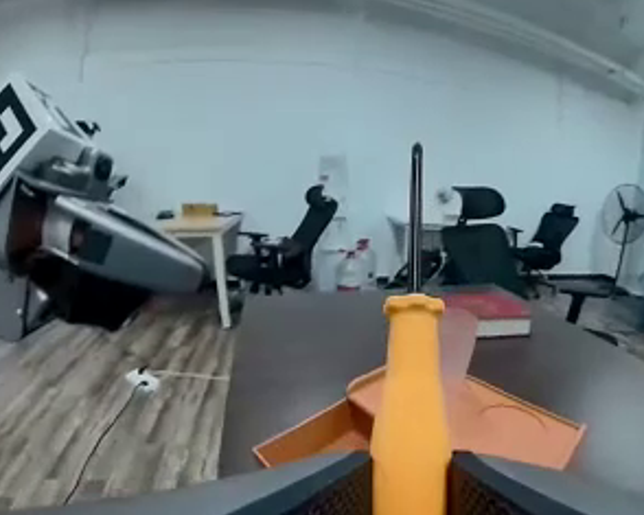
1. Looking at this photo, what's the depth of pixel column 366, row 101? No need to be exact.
approx. 3.0 m
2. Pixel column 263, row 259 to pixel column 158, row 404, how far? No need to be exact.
approx. 1.3 m
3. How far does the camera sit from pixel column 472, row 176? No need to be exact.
approx. 3.2 m
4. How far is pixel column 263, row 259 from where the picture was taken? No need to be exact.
approx. 2.6 m
